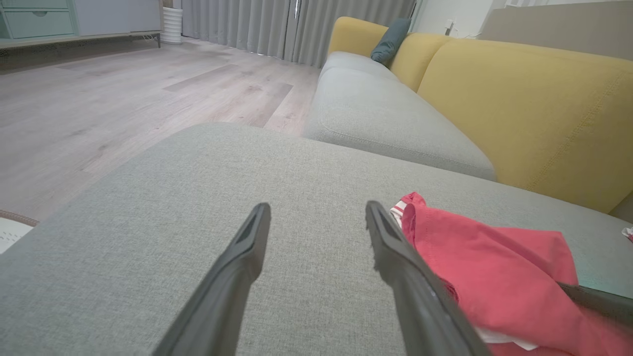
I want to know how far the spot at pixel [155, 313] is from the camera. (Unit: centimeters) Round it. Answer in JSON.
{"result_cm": 17}
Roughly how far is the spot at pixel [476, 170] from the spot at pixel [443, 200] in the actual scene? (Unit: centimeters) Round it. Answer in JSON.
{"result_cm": 41}
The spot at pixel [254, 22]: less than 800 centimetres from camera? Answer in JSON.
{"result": true}
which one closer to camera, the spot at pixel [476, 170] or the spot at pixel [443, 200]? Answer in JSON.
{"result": "spot at pixel [443, 200]"}
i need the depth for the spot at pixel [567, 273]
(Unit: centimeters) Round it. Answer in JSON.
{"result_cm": 24}
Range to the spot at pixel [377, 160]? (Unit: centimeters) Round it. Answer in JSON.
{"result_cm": 45}
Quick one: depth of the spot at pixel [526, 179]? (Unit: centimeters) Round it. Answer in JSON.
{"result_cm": 64}
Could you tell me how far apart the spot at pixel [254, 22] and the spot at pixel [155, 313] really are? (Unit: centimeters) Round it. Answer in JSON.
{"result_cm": 392}
